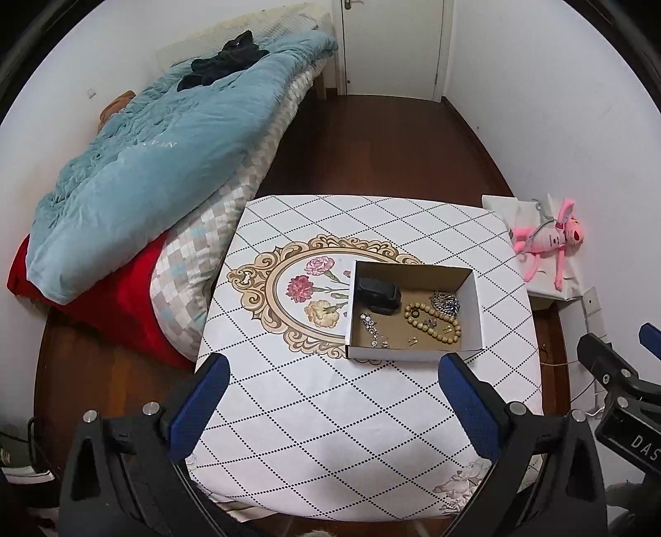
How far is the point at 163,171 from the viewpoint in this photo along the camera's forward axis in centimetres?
37.7

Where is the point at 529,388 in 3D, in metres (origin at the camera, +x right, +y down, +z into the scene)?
(0.318, 0.176, 0.290)

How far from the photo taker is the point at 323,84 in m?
1.63

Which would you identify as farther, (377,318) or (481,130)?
(481,130)

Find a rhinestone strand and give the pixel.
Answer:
[370, 326]

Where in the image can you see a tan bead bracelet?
[434, 322]

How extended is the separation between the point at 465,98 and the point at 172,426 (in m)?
2.14

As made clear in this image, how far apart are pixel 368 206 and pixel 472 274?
0.25 m

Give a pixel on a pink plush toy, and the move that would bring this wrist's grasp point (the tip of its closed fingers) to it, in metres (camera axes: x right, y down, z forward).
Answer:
(549, 244), offset (0.762, -0.161, 0.509)

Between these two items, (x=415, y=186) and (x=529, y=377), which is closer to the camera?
(x=529, y=377)

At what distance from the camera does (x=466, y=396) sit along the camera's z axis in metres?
0.08

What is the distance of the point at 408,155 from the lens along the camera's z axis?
1.29 meters

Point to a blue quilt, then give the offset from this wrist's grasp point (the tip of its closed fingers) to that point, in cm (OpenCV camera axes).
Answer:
(157, 157), offset (-35.0, -28.1, 24.2)

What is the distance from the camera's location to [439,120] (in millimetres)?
1541

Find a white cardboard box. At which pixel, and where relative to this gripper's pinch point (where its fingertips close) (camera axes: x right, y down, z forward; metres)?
[413,354], offset (0.101, 0.057, 0.166)

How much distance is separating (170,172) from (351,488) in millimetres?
608

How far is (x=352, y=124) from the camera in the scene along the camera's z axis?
1.49 m

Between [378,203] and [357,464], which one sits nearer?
[357,464]

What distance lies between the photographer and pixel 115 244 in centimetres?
32.6

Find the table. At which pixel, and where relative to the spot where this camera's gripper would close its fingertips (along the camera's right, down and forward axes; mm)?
[313, 433], offset (-25, 172, 166)

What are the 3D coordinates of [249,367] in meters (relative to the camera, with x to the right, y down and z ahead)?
(-0.122, 0.129, 0.346)

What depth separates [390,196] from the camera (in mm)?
1126

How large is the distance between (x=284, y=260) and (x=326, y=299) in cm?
10.6
